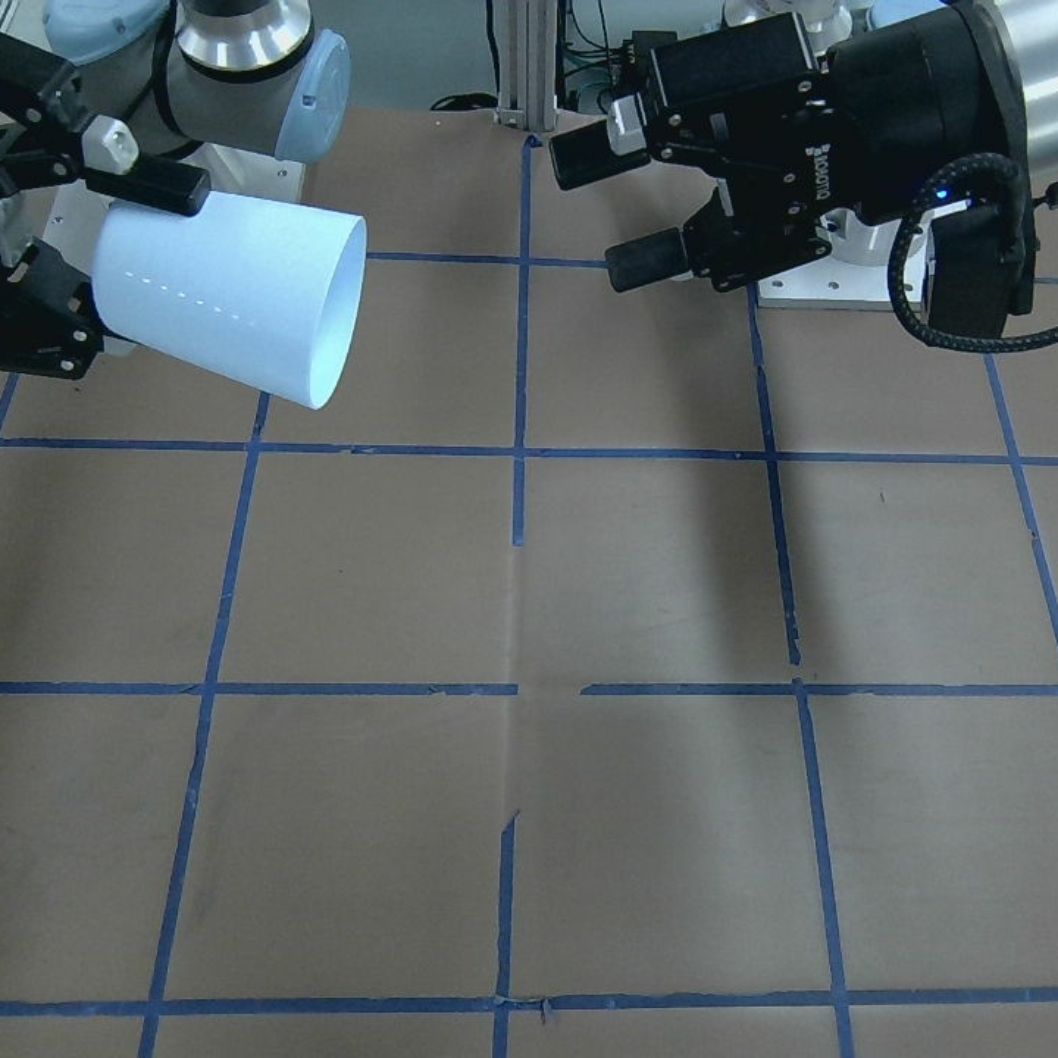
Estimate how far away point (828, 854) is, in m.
0.795
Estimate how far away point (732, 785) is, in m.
0.821
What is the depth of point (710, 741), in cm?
83.6
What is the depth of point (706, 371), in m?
1.031
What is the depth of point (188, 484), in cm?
93.7
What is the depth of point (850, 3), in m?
0.871
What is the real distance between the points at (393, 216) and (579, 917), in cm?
74.8
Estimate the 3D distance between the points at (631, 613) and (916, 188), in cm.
53.6
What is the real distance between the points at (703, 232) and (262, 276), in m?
0.217
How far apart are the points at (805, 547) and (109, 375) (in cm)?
68.6
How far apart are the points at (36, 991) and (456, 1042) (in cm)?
29.9
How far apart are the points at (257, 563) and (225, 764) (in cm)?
18.2
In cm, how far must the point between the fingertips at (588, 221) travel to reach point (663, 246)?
5.1
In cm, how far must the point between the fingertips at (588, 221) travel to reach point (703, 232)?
6.6
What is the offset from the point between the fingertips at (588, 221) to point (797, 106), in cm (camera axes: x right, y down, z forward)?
8.0, -2.6, -5.9
